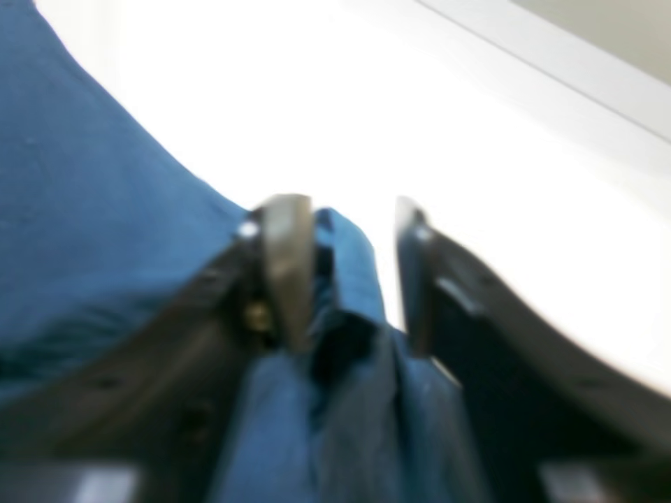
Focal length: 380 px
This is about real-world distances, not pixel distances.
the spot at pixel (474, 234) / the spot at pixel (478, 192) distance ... 36mm
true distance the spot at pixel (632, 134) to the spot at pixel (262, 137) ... 306mm
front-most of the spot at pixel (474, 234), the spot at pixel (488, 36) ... The spot at pixel (474, 234)
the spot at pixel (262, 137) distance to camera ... 294mm
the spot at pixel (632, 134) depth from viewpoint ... 310mm
